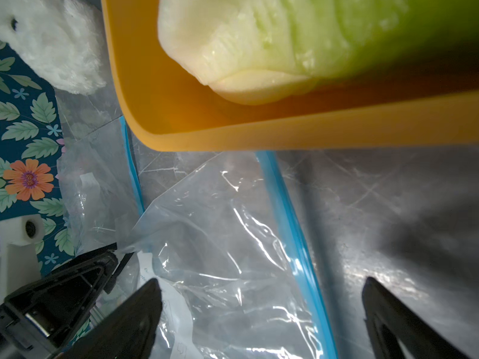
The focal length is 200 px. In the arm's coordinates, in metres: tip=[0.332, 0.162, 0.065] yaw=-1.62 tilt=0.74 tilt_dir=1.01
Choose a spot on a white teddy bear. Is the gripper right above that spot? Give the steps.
White teddy bear: pixel (53, 30)
Where the gripper would land: (307, 245)
Gap right in the image: about -0.246 m
Gap up in the image: about 0.170 m
Image right, in the arm's axes = (cos(yaw), sin(yaw)) = (cos(-1.62), sin(-1.62)) = (-0.049, -0.999)
Image up, in the arm's axes = (-sin(yaw), cos(yaw)) = (0.999, -0.049)
Move = gap right * image right + gap up * image up = -0.246 * (-0.049, -0.999) + 0.170 * (0.999, -0.049) = (0.182, 0.237) m
Goal = tip + move = (0.332, 0.162) + (0.182, 0.237) = (0.514, 0.399) m
Distance to move = sqrt(0.182^2 + 0.237^2) = 0.299 m
Lined up (within 0.02 m)? 0.299 >= 0.02, so no
